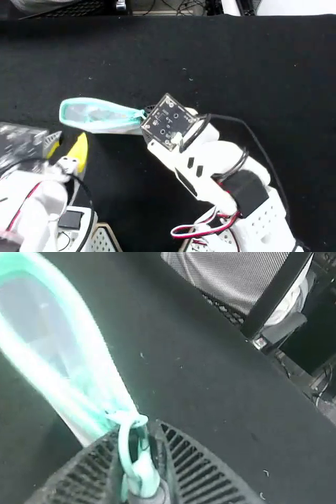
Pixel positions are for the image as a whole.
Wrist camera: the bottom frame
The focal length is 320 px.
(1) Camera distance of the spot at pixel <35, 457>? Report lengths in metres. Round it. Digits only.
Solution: 0.31
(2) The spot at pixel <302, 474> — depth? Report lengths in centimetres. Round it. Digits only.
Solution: 39
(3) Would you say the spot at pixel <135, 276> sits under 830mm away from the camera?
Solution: yes
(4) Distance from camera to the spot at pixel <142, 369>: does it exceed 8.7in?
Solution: yes
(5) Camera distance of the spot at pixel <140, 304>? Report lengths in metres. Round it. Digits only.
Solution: 0.47
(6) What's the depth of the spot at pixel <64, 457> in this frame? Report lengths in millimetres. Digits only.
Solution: 315
